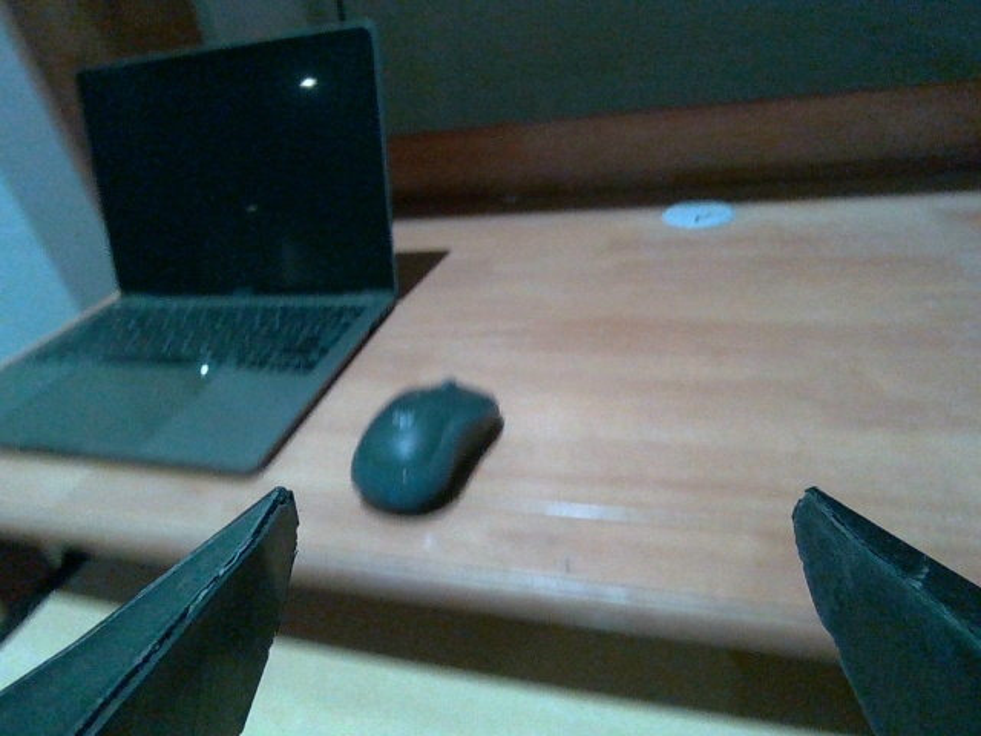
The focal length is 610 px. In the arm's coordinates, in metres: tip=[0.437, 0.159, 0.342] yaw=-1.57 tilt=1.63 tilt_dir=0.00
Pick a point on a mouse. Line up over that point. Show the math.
Mouse: at (417, 456)
Spot straight below the gripper: below the picture
Offset right in the picture ≈ -0.058 m
Offset up in the picture ≈ 0.165 m
Picture right, in the arm's axes = (cos(yaw), sin(yaw)) = (cos(-1.57), sin(-1.57)) = (0.001, -1.000)
Picture up, in the arm's axes = (-sin(yaw), cos(yaw)) = (1.000, 0.001)
Move = offset right × picture right + offset up × picture up = -0.058 × (0.001, -1.000) + 0.165 × (1.000, 0.001) = (0.165, 0.058) m
Target = tip + move = (0.437, 0.159) + (0.165, 0.058) = (0.602, 0.217) m
Length of the move = √(0.165² + 0.058²) = 0.175 m
Lined up to begin with (within 0.02 m)? 0.175 ≥ 0.02, so no
